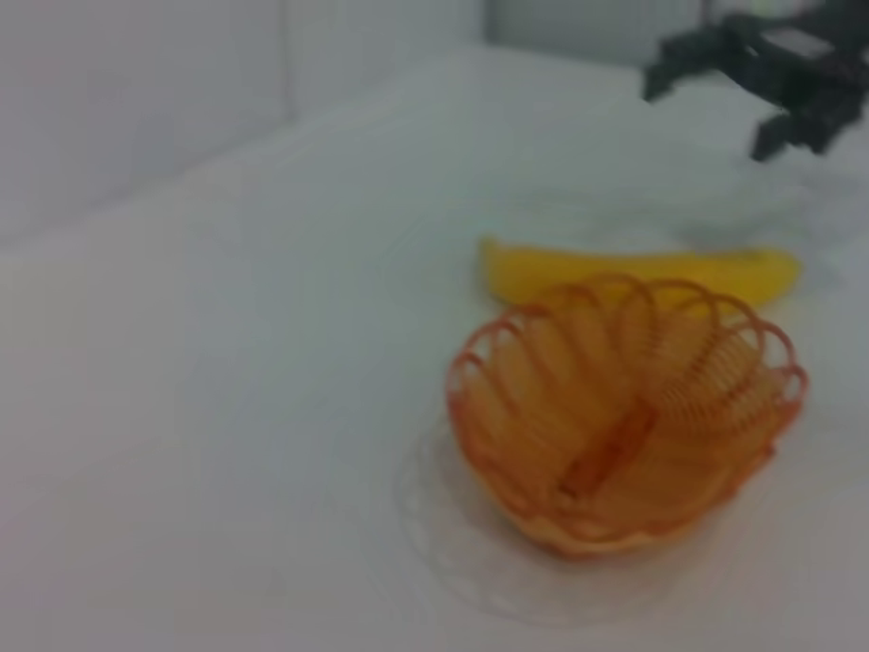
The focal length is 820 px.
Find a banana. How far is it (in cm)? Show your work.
Position in the image: (755, 277)
Edge pixels: (484, 270), (795, 282)
Size in the image = √((795 − 484)² + (282 − 270)²) = 311 px
Physical size ≈ 18.2 cm
Depth = focal length × physical size / size in the image = 820 × 18.2 / 311 = 48.0 cm
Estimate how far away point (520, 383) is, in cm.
36.6
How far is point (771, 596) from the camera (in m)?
0.304
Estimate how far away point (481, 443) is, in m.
0.335
